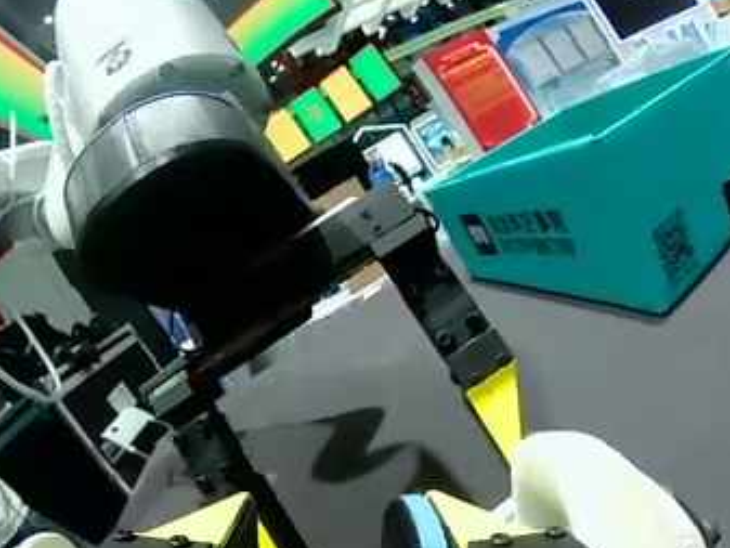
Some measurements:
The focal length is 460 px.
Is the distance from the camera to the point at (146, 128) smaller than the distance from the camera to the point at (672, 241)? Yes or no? Yes.
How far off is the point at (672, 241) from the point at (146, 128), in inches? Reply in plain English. It's about 13.2 inches.
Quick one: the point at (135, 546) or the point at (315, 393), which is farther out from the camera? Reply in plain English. The point at (315, 393), I'd say.
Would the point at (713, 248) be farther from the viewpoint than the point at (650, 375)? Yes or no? Yes.
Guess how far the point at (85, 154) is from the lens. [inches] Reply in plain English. Somewhere near 4.4 inches.
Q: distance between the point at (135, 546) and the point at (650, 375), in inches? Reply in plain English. It comes to 11.5 inches.
